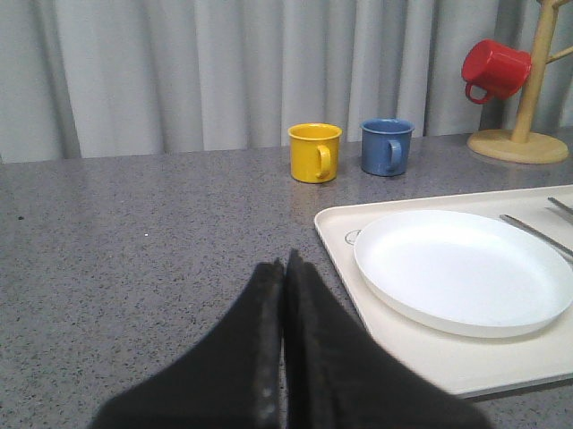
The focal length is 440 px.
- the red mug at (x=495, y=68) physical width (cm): 9.7
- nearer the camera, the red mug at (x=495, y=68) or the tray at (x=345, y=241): tray
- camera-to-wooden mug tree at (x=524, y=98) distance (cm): 71.3
